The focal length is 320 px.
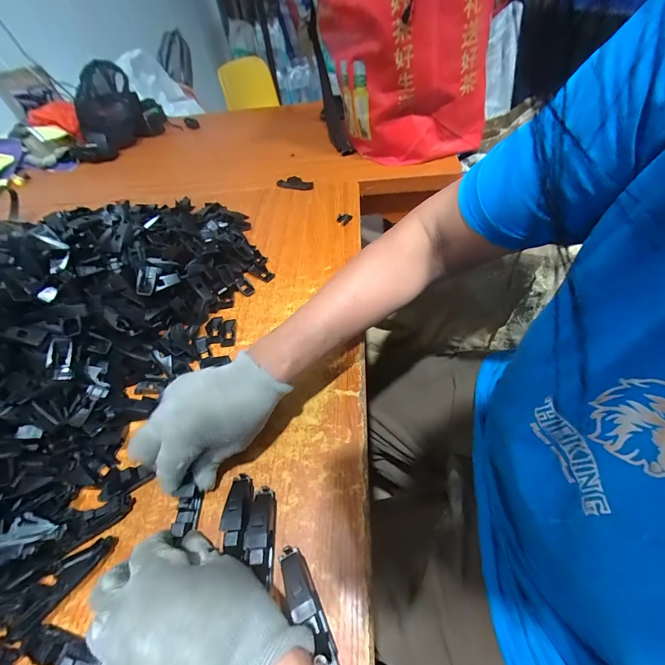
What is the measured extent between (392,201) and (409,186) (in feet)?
0.14

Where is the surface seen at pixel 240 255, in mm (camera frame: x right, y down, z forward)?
(-136, -113, 464)

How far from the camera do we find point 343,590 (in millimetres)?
239

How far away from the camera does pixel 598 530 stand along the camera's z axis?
205 mm

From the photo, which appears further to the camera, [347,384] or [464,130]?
[464,130]

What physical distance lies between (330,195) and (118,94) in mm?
722

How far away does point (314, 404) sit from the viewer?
336mm

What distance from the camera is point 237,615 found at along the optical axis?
0.19 metres

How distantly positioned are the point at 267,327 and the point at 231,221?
0.24 m

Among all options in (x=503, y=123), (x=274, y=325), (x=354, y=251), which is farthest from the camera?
(x=503, y=123)

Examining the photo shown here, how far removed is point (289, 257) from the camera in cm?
49.3

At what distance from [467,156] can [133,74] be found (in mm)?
1210

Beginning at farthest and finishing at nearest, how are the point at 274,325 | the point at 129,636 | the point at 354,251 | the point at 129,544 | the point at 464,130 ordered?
the point at 464,130, the point at 354,251, the point at 274,325, the point at 129,544, the point at 129,636

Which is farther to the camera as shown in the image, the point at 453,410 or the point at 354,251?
the point at 354,251

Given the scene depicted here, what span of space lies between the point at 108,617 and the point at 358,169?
718mm

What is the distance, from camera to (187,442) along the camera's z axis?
0.783 feet

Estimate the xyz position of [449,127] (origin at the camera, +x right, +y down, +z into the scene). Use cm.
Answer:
(22.6, -39.6, 61.2)

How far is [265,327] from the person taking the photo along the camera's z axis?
40.7 cm

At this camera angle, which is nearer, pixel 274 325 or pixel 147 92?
pixel 274 325

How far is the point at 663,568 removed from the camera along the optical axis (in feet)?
0.55

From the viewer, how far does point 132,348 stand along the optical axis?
36.5cm

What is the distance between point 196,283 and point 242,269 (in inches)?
2.86

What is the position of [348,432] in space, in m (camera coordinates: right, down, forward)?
(0.016, 0.099, 0.315)
